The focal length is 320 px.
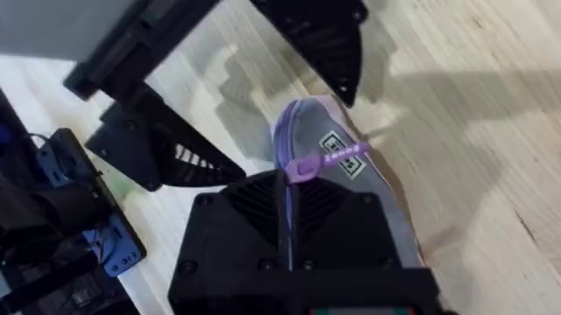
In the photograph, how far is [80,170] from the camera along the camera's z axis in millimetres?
411

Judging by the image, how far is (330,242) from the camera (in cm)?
13.8

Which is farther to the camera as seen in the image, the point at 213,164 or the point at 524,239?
the point at 524,239

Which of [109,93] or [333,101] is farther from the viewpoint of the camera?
[333,101]

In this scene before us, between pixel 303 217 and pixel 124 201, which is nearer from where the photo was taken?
pixel 303 217

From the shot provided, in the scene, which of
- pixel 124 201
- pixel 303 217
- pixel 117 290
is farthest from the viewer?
pixel 117 290

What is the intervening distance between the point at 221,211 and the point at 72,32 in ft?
0.325

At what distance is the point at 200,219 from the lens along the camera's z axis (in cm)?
15.5

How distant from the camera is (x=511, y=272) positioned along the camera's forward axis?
0.279 metres

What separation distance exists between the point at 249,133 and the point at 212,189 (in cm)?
8.1

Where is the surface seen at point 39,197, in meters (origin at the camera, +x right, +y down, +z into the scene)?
(-0.267, 0.048, 0.349)

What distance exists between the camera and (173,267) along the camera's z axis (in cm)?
40.1

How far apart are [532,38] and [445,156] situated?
0.363ft

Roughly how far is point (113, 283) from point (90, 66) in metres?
1.870

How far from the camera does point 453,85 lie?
27.2 centimetres

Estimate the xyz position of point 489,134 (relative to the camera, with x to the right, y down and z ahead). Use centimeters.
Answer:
(17.2, -1.6, 26.8)

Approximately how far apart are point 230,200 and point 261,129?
0.564ft

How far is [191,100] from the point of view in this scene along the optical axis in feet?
1.169

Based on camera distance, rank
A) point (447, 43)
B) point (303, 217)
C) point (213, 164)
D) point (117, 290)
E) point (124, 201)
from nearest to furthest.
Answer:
point (303, 217), point (213, 164), point (447, 43), point (124, 201), point (117, 290)

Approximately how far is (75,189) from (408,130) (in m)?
0.383

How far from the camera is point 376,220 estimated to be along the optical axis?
15.1 centimetres

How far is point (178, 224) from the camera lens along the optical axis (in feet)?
1.274

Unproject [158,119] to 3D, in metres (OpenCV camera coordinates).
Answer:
(-0.076, -0.020, 0.194)
